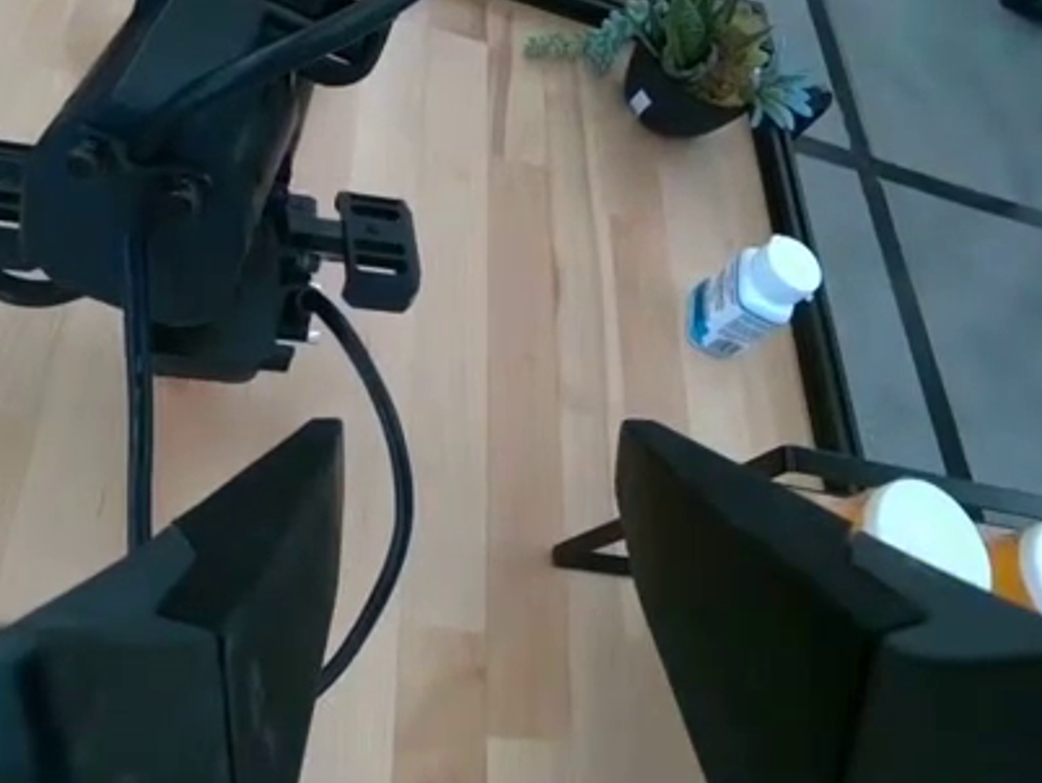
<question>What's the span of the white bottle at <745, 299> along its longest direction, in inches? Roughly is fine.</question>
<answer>about 4 in</answer>
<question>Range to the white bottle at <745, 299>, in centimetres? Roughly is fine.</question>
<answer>about 52 cm</answer>
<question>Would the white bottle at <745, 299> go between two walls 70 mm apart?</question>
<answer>yep</answer>
